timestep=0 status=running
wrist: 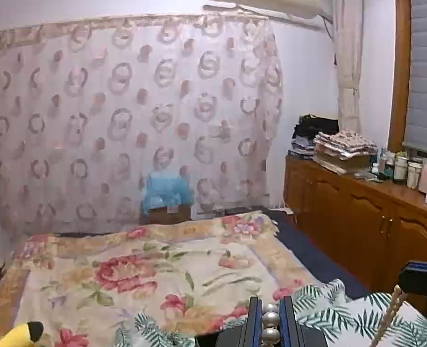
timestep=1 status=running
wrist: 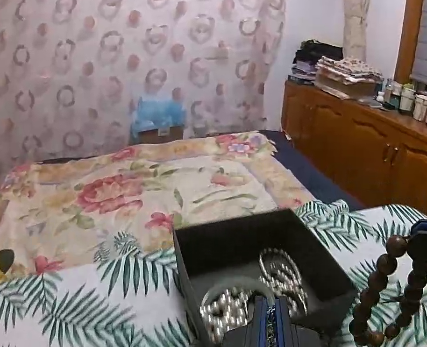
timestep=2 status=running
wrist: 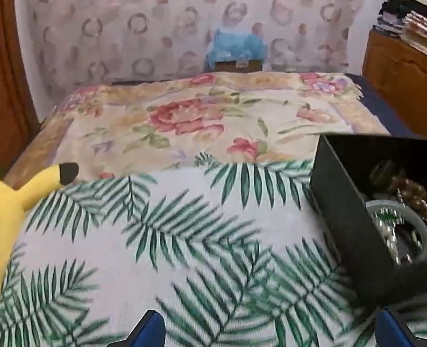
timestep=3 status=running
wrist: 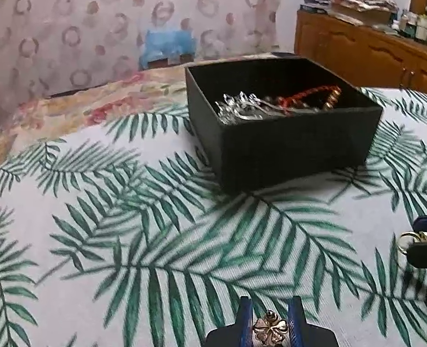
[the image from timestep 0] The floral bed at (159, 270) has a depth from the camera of 1.10 m.
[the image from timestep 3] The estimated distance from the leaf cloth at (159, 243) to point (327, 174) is 0.14 m.
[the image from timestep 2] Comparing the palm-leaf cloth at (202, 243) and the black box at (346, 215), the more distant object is the palm-leaf cloth.
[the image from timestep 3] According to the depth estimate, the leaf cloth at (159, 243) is 0.17 m from the camera.
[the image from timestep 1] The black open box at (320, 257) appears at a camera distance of 0.25 m.
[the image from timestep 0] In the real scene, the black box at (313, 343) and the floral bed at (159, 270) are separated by 1.10 m, point to point.
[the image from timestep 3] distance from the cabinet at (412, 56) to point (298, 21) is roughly 1.11 m
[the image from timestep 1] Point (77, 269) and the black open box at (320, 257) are 0.27 m apart.
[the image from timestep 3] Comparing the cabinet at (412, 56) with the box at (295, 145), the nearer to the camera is the box.
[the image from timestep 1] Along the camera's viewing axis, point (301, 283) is 0.27 m out.
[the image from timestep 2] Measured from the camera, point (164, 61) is 1.87 m away.
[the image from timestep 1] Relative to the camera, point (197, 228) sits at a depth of 0.27 m.
